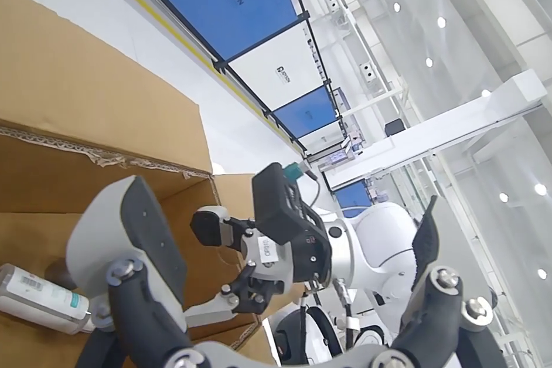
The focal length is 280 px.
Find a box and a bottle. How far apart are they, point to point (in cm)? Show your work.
Box: pixel (44, 116), depth ≈ 20.8 cm
Bottle: pixel (16, 292), depth ≈ 24.1 cm
Difference across the image ≈ 16.4 cm
Depth difference = 24.1 − 20.8 = 3.3 cm
Distance = √(difference across the image² + depth difference²) = √(16.4² + 3.3²) = 16.7 cm
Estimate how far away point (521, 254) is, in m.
6.067
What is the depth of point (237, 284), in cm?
26.9
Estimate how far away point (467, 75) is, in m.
5.501
